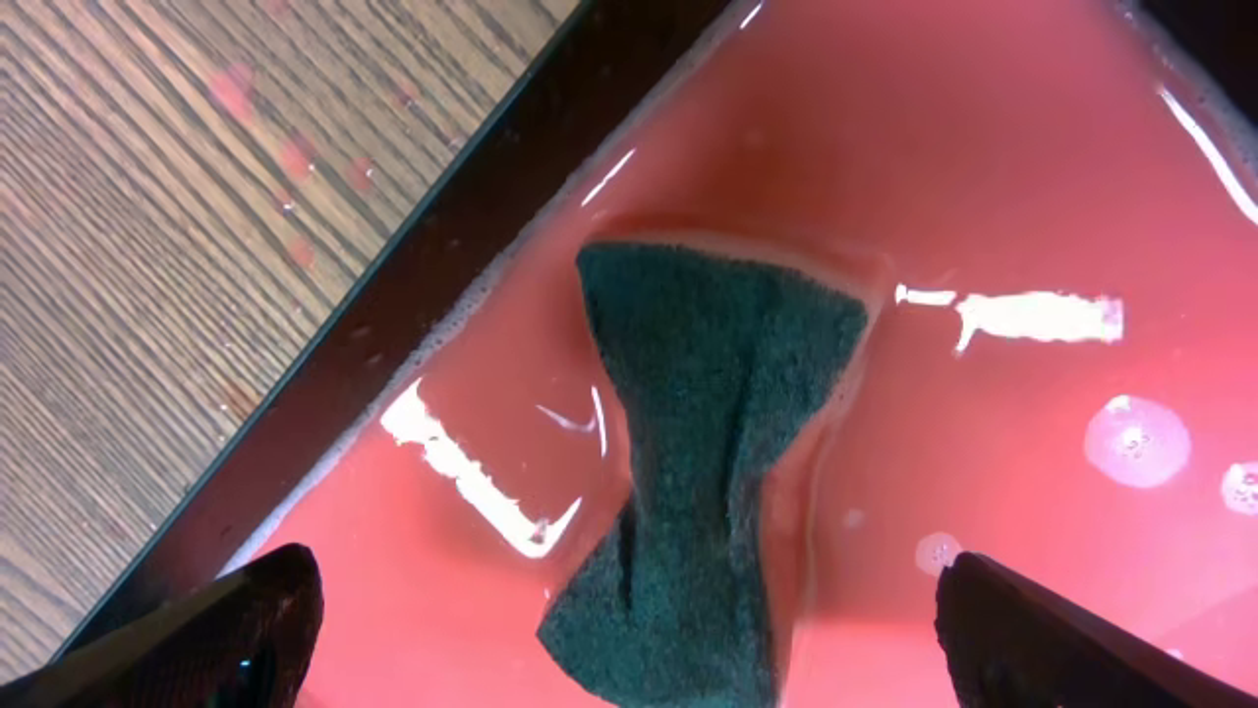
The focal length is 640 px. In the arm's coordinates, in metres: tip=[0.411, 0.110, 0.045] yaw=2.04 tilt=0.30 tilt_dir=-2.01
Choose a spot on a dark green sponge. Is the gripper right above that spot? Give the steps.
Dark green sponge: pixel (718, 463)
Where the gripper would land: (643, 527)
Error right in the picture ≈ 0.012 m
Error up in the picture ≈ 0.013 m
Picture right, in the arm's axes = (cos(yaw), sin(yaw)) = (cos(2.04), sin(2.04)) = (-0.452, 0.892)
Picture up, in the arm's axes = (-sin(yaw), cos(yaw)) = (-0.892, -0.452)
Move = error right · picture right + error up · picture up = 0.012 · (-0.452, 0.892) + 0.013 · (-0.892, -0.452) = (-0.017, 0.005) m
Target = tip + move = (0.411, 0.110) + (-0.017, 0.005) = (0.394, 0.115) m
Length of the move = √((-0.017)² + 0.005²) = 0.018 m
Lined up (within 0.02 m)? 0.018 < 0.02, so yes
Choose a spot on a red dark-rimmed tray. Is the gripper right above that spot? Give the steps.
Red dark-rimmed tray: pixel (1023, 177)
Where the gripper would land: (643, 527)
Error right in the picture ≈ 0.062 m
Error up in the picture ≈ 0.060 m
Picture right, in the arm's axes = (cos(yaw), sin(yaw)) = (cos(2.04), sin(2.04)) = (-0.452, 0.892)
Picture up, in the arm's axes = (-sin(yaw), cos(yaw)) = (-0.892, -0.452)
Move = error right · picture right + error up · picture up = 0.062 · (-0.452, 0.892) + 0.060 · (-0.892, -0.452) = (-0.082, 0.028) m
Target = tip + move = (0.411, 0.110) + (-0.082, 0.028) = (0.329, 0.138) m
Length of the move = √((-0.082)² + 0.028²) = 0.087 m
Lined up (within 0.02 m)? 0.087 ≥ 0.02, so no
